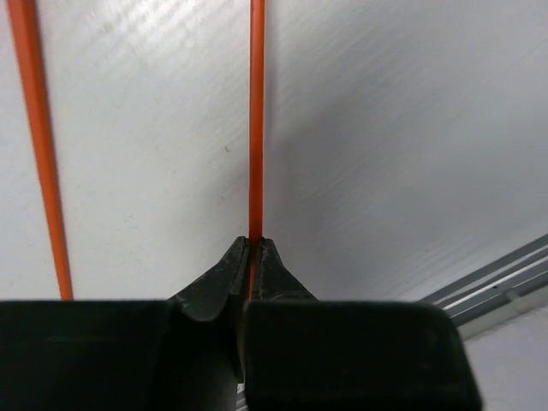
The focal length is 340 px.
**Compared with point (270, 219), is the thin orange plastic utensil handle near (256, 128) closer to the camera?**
Yes.

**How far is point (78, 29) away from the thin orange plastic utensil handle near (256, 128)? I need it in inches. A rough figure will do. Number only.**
3

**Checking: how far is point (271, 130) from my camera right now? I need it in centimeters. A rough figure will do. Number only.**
14

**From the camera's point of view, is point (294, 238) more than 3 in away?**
Yes.

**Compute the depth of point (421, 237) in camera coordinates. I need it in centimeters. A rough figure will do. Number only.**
17

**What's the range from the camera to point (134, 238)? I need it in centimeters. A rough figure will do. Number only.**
17

